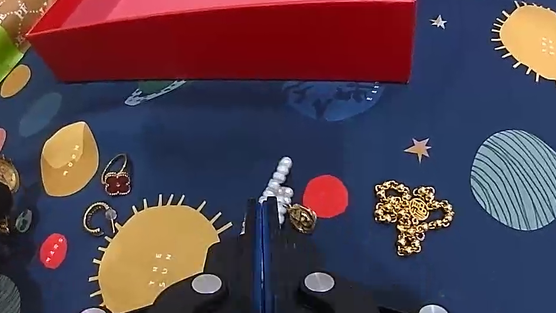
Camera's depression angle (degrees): 56
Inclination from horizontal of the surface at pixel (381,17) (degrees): 90
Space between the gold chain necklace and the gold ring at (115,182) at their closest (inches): 4.7
